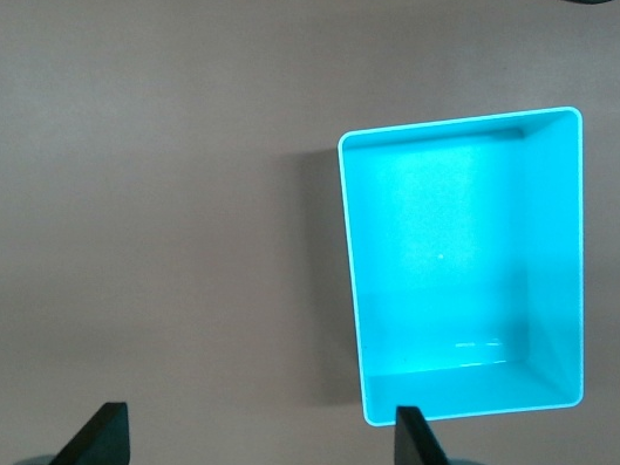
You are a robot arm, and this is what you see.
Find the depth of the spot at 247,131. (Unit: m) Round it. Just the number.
0.54
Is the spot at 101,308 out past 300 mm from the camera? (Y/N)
Y
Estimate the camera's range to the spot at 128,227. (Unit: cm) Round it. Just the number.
56
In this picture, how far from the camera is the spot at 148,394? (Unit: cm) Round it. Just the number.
59
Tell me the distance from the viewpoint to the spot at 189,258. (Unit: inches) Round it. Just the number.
22
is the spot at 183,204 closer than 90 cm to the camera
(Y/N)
Y
